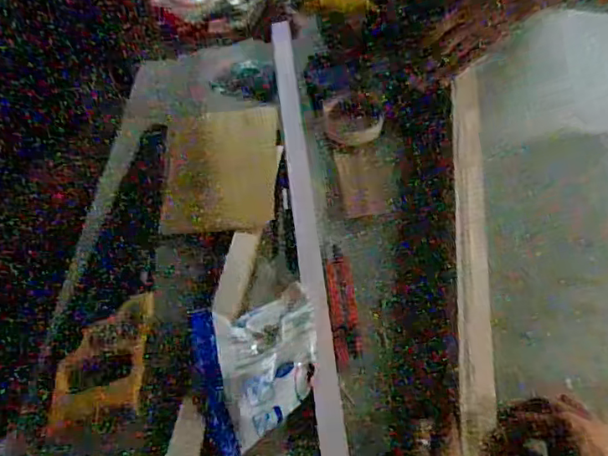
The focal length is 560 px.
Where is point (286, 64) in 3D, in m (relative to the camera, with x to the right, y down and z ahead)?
(-0.025, -0.238, 0.825)

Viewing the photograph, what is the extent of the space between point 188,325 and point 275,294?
0.102 meters

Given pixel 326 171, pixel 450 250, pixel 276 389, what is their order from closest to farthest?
1. pixel 276 389
2. pixel 450 250
3. pixel 326 171

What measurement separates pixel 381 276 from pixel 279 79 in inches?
13.59

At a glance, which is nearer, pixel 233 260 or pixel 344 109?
pixel 233 260

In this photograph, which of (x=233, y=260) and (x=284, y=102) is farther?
(x=284, y=102)

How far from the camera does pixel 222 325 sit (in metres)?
0.582

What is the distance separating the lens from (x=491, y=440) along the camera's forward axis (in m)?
0.514

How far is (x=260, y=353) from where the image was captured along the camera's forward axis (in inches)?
22.33

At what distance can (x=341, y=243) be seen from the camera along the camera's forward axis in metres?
0.665

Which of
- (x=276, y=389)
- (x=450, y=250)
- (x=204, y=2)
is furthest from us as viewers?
(x=204, y=2)

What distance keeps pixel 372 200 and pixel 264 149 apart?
16.0 cm

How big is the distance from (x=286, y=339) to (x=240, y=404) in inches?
3.12

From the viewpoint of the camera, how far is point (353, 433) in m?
0.542

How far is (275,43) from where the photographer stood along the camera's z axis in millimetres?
846

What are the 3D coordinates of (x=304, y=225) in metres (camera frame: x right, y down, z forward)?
(0.001, -0.003, 0.680)

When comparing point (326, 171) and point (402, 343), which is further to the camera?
point (326, 171)

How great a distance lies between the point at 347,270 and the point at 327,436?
0.186 metres

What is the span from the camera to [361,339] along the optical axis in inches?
23.56

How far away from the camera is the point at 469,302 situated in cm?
59.4

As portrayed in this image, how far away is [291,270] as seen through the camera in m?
0.642

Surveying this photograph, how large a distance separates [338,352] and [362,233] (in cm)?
15.3

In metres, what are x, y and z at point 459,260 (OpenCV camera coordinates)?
(0.171, 0.036, 0.618)
